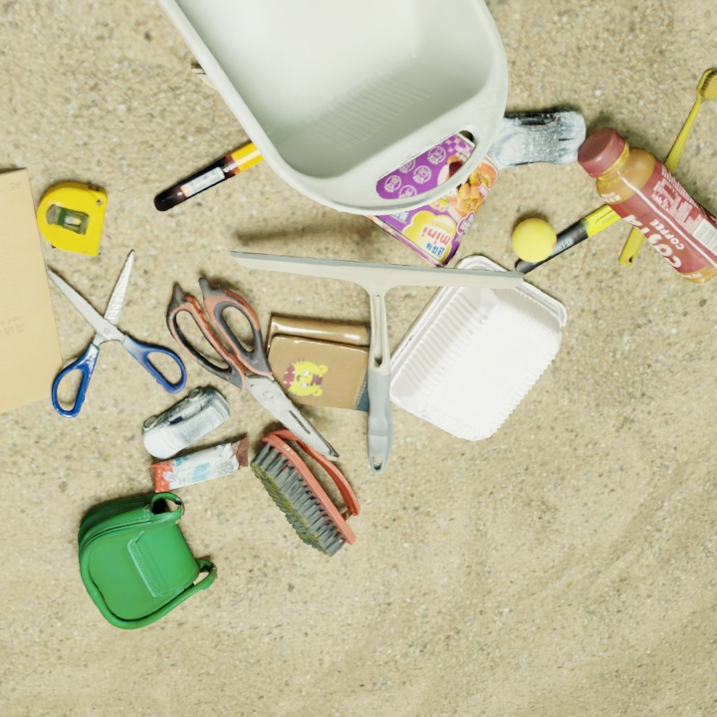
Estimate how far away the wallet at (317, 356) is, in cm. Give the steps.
Opposite edges: (268, 361), (368, 361)
Real size across the view ≈ 9.6 cm
Apparent size = 368 − 268 = 100 px
Focal length ≈ 910 px
Distance from the camera = focal length × real size ÷ apparent size = 910 × 9.6 ÷ 100 = 87.4 cm
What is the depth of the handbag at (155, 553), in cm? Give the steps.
Opposite edges: (102, 502), (160, 618)
Real size across the view ≈ 13.1 cm
Apparent size = √((160 − 102)² + (618 − 502)²) = 130 px
Distance from the camera = focal length × real size ÷ apparent size = 910 × 13.1 ÷ 130 = 91.7 cm
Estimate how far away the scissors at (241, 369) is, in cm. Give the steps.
Opposite edges: (166, 322), (335, 450)
Real size across the view ≈ 19.6 cm
Apparent size = √((335 − 166)² + (450 − 322)²) = 212 px
Distance from the camera = focal length × real size ÷ apparent size = 910 × 19.6 ÷ 212 = 84.1 cm
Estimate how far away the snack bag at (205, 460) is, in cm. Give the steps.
Opposite edges: (152, 480), (247, 453)
Real size across the view ≈ 9.8 cm
Apparent size = √((247 − 152)² + (480 − 453)²) = 99 px
Distance from the camera = focal length × real size ÷ apparent size = 910 × 9.8 ÷ 99 = 90.1 cm
